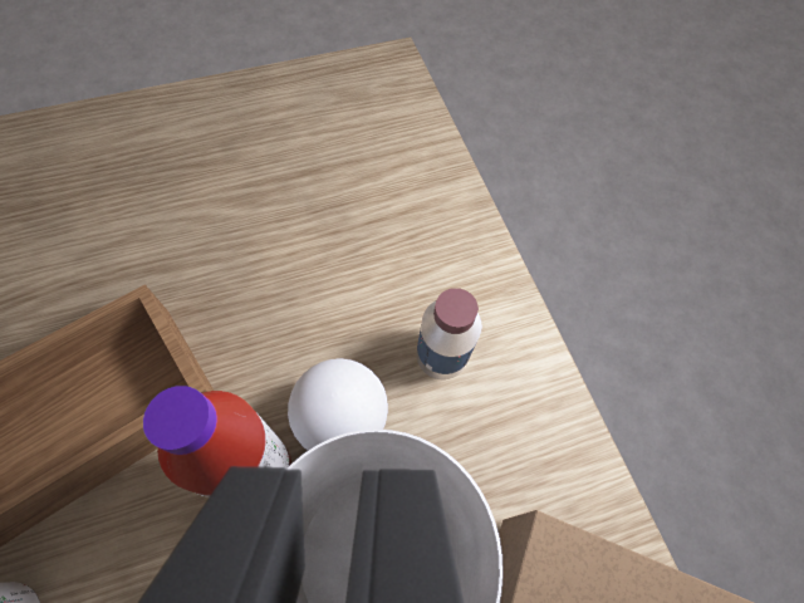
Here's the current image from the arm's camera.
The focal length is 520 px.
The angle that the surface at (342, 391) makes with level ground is 9°.
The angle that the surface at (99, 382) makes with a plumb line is 90°.
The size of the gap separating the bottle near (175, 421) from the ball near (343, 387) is 1.1cm.
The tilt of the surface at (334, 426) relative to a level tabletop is 34°.
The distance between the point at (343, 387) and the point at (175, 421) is 13.0cm.
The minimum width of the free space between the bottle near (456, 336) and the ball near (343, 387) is 4.2cm.
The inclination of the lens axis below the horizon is 64°.
